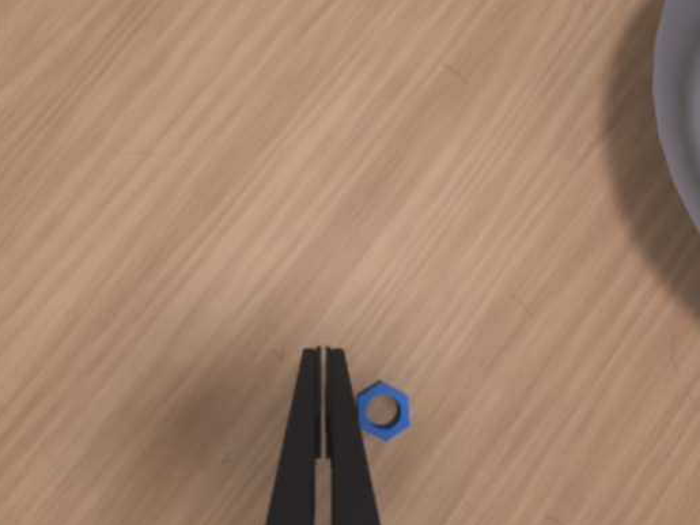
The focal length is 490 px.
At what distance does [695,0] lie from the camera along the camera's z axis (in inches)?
5.32

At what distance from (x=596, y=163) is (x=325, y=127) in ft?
0.26

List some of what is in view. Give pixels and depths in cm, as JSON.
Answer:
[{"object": "nut", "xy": [392, 425], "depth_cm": 12.7}]

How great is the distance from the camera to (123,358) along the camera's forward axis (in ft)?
0.42

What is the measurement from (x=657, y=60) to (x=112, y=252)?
151 mm

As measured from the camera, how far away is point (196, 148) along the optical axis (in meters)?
0.14

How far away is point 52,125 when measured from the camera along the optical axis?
0.442ft

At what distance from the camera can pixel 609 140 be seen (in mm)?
147

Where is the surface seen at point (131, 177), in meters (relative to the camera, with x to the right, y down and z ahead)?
(-0.062, -0.024, 0.135)

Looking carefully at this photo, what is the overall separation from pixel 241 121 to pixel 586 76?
102mm

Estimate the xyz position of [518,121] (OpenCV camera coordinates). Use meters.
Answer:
(0.048, -0.041, 0.145)

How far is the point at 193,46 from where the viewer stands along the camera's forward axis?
0.14m

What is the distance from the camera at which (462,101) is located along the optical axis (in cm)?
14.5

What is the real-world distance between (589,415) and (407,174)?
0.08 metres

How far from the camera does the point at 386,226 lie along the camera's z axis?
13.8cm
